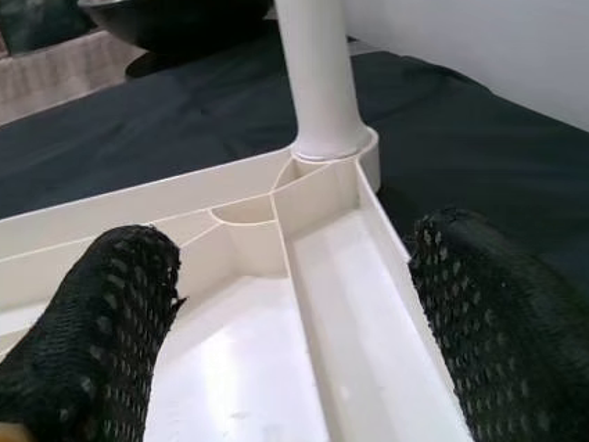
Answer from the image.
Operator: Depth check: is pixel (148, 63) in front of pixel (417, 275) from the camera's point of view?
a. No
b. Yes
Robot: a
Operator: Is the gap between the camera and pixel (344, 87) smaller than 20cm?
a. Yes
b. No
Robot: b
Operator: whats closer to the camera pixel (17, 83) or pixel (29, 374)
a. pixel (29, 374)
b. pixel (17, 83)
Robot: a
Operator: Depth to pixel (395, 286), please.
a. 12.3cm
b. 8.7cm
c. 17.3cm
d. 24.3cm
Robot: d
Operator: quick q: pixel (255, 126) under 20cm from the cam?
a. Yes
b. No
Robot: b
